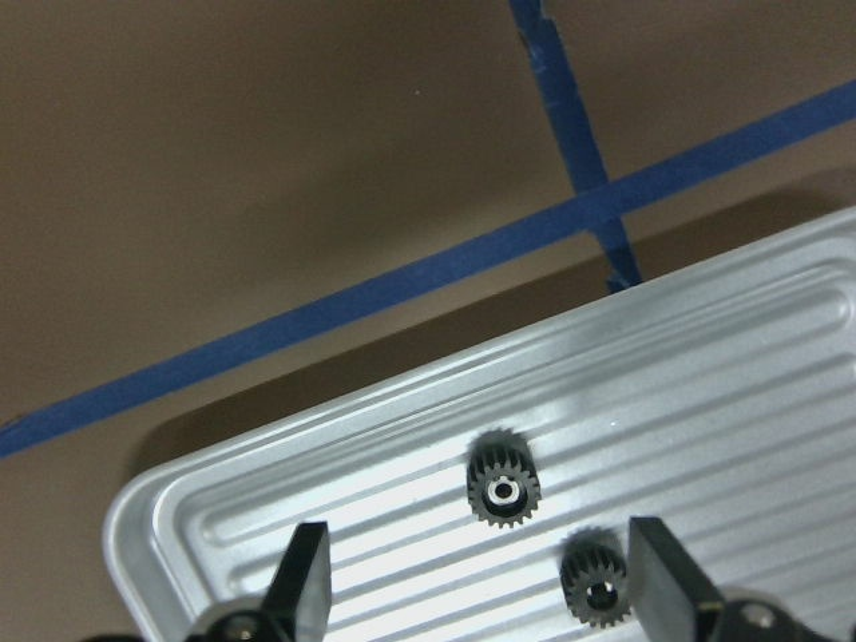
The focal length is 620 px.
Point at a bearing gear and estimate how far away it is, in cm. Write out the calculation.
Pixel: (503, 488)
Endpoints: (503, 443), (503, 526)
Size in the image = 526 − 443 = 83 px
True size ≈ 2.4 cm
Depth = focal length × true size ÷ size in the image = 620 × 2.4 ÷ 83 = 17.9 cm
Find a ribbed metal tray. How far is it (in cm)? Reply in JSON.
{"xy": [688, 400], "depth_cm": 18.2}
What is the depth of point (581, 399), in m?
0.18
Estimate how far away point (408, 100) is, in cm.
17.1
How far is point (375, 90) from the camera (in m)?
0.17
